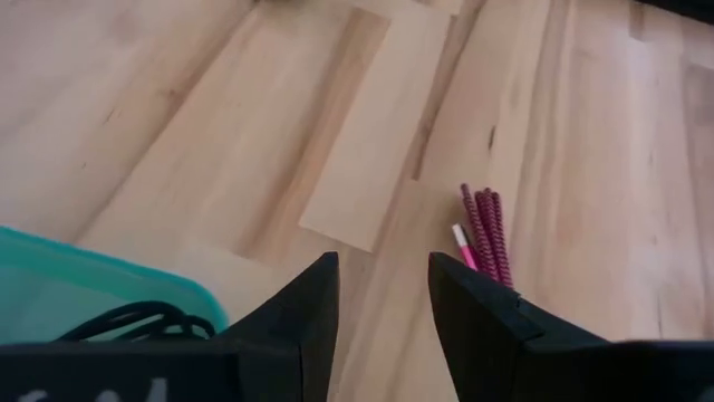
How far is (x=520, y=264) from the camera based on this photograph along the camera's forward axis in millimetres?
195

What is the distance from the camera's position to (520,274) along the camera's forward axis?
0.19 metres

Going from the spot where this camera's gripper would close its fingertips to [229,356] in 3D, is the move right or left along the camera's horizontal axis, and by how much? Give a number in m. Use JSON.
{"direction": "left", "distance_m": 0.022}

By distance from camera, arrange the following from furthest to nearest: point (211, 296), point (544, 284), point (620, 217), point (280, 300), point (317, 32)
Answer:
point (317, 32) > point (620, 217) > point (544, 284) > point (211, 296) > point (280, 300)

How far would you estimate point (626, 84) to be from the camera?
267 millimetres

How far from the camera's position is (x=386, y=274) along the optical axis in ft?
0.60

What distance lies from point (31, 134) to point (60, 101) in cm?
2.5

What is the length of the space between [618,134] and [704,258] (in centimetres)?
9.0

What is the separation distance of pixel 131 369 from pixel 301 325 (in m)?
0.03

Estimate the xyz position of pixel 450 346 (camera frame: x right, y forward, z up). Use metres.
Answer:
(0.024, 0.089, -0.035)

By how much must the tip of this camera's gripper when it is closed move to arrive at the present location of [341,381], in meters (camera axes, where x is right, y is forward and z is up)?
(-0.016, 0.051, -0.061)

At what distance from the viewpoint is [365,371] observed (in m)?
0.16

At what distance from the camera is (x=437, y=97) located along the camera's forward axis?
0.24 m

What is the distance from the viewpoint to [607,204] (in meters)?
0.22

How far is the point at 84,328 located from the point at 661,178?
33.4 centimetres

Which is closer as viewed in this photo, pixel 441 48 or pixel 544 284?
pixel 544 284

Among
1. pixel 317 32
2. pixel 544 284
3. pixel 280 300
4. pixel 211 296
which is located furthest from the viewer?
pixel 317 32

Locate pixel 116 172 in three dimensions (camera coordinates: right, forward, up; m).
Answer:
(-0.126, 0.189, 0.016)

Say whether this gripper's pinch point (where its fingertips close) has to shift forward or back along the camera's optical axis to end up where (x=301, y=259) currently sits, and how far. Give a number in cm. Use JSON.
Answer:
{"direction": "forward", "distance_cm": 7.2}

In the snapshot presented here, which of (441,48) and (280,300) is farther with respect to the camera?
(441,48)

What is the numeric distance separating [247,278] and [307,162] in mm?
72

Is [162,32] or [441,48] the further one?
[441,48]

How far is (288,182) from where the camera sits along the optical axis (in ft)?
0.65

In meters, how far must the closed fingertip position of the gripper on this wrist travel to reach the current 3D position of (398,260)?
0.08

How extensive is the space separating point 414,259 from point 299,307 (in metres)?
0.13

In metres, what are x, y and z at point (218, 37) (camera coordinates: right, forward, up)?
(-0.091, 0.238, 0.110)

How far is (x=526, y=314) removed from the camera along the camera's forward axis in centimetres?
6.7
